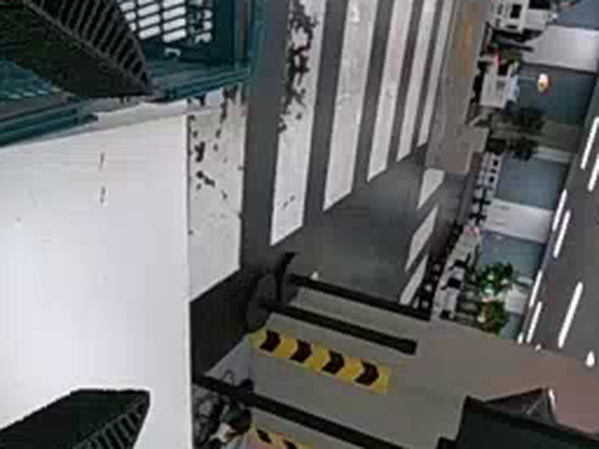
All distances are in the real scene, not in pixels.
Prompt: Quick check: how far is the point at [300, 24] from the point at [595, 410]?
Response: That's roughly 240.9 centimeters.

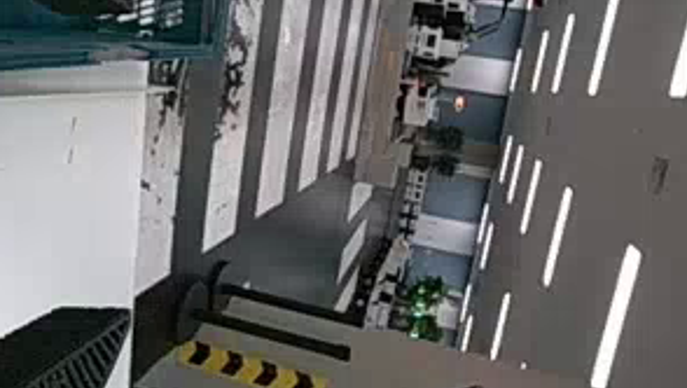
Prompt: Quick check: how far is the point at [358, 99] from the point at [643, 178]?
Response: That's roughly 315.9 centimeters.

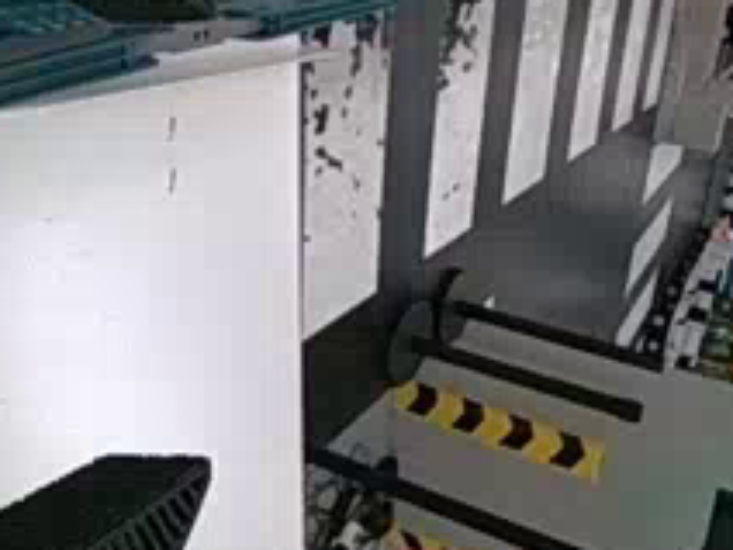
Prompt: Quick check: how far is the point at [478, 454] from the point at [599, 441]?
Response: That's roughly 45.0 centimeters.

